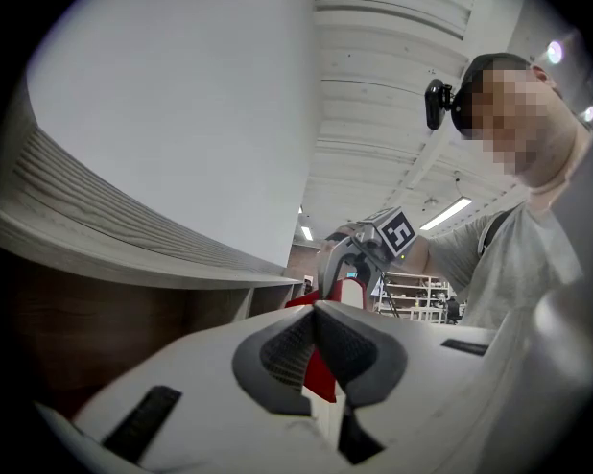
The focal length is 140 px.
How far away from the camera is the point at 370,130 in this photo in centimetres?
124.0

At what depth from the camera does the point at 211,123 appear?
212 mm

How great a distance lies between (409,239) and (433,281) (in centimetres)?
629.6

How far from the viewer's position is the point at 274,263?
2.287 feet

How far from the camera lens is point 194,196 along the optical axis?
22.9 cm

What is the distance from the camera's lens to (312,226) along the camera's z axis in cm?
455.4

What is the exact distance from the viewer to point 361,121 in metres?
1.17

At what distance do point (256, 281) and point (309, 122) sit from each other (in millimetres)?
1054

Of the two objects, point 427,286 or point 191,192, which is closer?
point 191,192

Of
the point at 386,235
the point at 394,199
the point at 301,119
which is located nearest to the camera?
the point at 386,235

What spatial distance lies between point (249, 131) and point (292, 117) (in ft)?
1.21

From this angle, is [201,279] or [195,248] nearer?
[201,279]

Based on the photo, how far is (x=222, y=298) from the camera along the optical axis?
0.720 ft

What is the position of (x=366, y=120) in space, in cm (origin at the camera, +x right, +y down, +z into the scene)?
(70.0, -120.9, 114.1)

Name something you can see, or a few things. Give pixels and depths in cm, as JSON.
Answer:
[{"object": "book", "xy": [349, 291], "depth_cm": 20.6}]

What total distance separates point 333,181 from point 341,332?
2.49 meters

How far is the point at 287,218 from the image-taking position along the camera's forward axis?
77.8 cm

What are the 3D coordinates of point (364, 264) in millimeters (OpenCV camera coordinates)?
(117, 48, 233)
